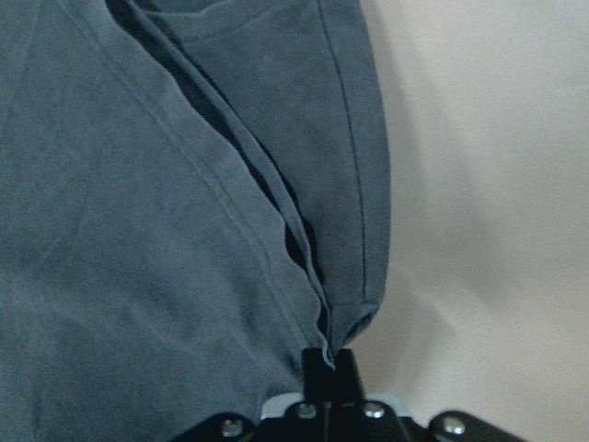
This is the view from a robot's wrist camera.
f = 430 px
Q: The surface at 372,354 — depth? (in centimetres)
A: Its depth is about 20.9 centimetres.
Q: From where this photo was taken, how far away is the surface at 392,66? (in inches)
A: I'd say 7.6 inches.
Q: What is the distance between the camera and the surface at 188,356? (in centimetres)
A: Depth: 21.0 centimetres.
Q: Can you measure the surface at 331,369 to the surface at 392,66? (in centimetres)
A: Just about 13.5 centimetres.
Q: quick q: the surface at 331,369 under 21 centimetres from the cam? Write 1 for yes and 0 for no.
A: 1
